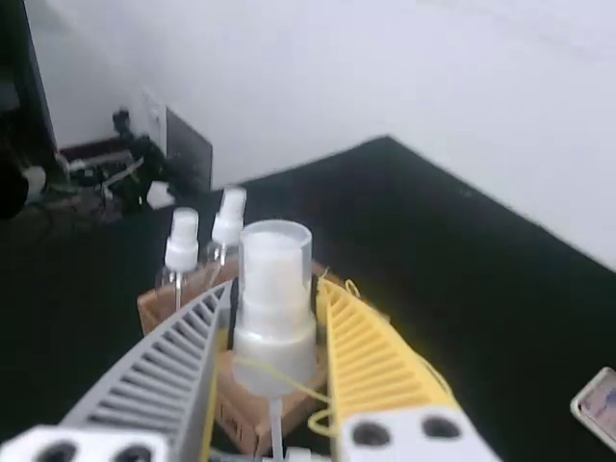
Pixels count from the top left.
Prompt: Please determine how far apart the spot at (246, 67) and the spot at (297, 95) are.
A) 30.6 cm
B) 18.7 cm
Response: B

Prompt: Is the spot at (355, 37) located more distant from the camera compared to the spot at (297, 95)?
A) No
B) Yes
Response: A

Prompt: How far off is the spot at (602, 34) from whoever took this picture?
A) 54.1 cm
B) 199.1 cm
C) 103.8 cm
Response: A

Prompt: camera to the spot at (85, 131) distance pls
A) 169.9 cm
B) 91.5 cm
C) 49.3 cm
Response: A

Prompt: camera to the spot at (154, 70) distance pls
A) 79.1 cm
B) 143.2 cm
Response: B

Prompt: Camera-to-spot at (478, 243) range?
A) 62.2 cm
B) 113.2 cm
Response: A

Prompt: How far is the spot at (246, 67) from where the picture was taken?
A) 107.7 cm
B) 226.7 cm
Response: A

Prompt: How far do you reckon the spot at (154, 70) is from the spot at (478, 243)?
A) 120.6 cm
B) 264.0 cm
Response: A

